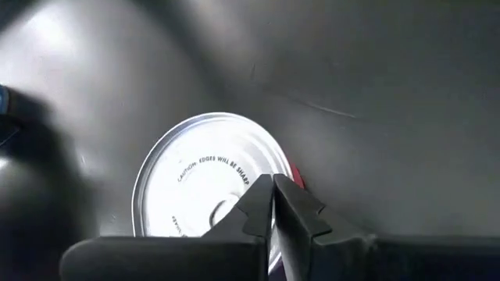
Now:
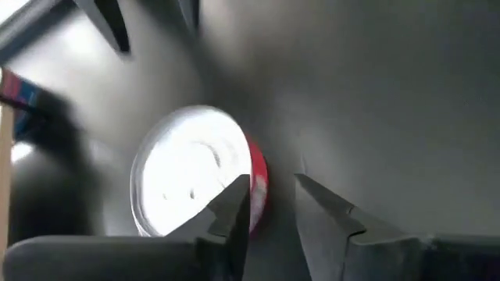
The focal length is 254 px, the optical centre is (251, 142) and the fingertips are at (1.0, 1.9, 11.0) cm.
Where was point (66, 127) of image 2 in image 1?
[46, 134]
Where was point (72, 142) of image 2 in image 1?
[56, 151]
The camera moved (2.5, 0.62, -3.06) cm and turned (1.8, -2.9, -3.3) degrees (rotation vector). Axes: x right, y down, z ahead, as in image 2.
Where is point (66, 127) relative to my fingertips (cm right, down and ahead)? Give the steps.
Match in image 1: (46, 134)
Lens distortion: small
Without the rotation = (46, 134) rotated by (-1.8, 2.9, 3.3) degrees = (67, 131)
Parallax in y = 131 - 127 = 4 px, too small to triangulate
Estimated depth: about 27.0 cm
Right of the camera: about -20.0 cm
Down from the camera: about -1.6 cm
Offset = (right, down, depth) - fingertips = (-20.0, -1.6, 27.0) - (1.0, 1.9, 11.0) = (-21.0, -3.5, 16.0) cm
Between the fingers? no
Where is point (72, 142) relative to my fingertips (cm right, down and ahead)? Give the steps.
Match in image 1: (56, 151)
Lens distortion: small
Without the rotation = (56, 151) rotated by (-1.8, 2.9, 3.3) degrees = (75, 148)
Parallax in y = 148 - 142 = 6 px, too small to triangulate
Estimated depth: about 25.8 cm
Right of the camera: about -18.5 cm
Down from the camera: about 0.0 cm
Offset = (right, down, depth) - fingertips = (-18.5, 0.0, 25.8) - (1.0, 1.9, 11.0) = (-19.5, -1.9, 14.8) cm
Between the fingers? no
